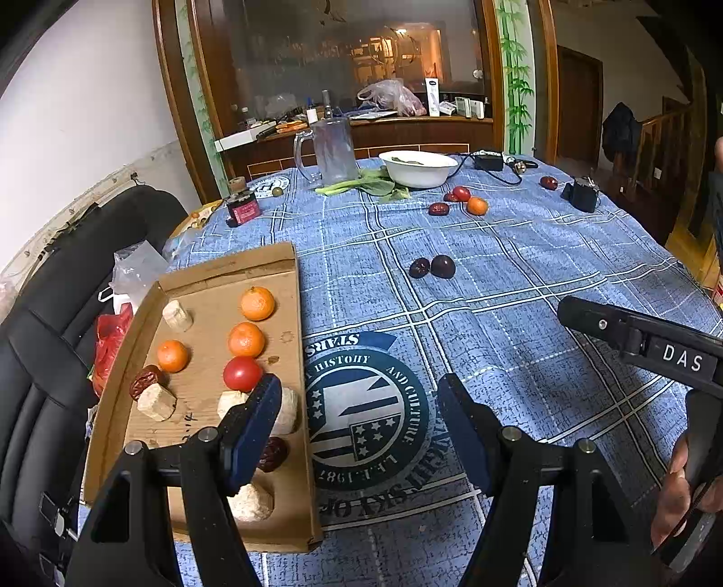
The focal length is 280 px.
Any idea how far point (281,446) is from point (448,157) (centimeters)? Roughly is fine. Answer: ~56 cm
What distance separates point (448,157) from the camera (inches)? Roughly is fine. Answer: ~19 in
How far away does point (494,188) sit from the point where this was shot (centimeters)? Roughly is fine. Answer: ~47 cm
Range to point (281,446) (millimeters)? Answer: ~167 mm
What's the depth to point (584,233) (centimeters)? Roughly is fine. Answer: ~33 cm
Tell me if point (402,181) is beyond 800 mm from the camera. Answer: no
